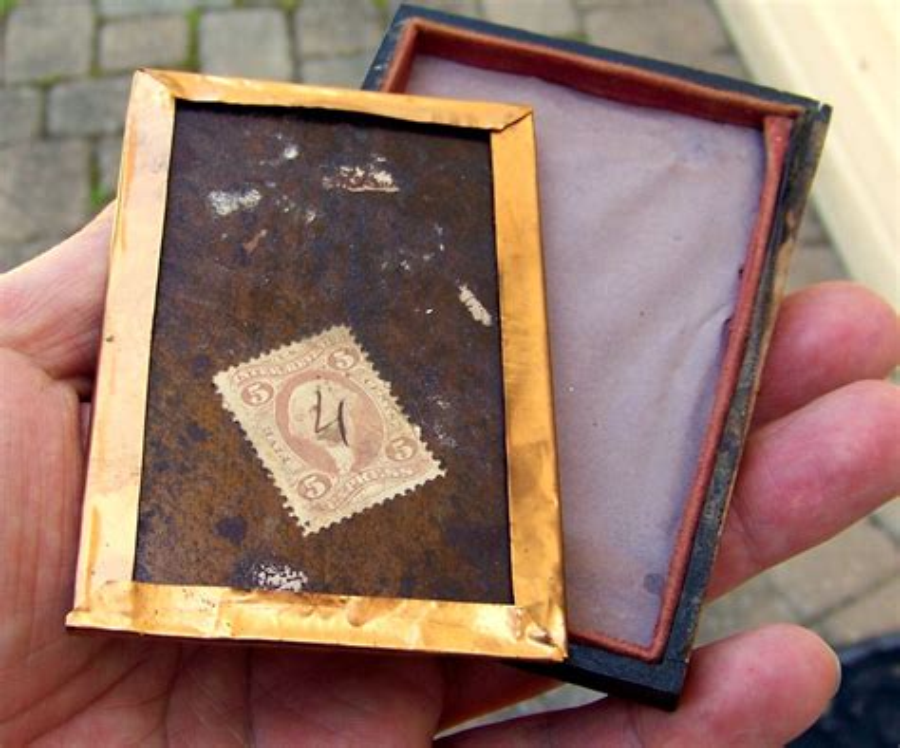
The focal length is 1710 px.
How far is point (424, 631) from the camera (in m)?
0.221
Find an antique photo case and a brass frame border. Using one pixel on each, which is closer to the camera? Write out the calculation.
Antique photo case: pixel (637, 308), depth: about 26.2 cm
Brass frame border: pixel (130, 407), depth: about 22.9 cm
Depths: 22.9 < 26.2
Closer to the camera: brass frame border
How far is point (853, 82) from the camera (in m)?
0.371
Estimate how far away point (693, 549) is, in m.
0.238
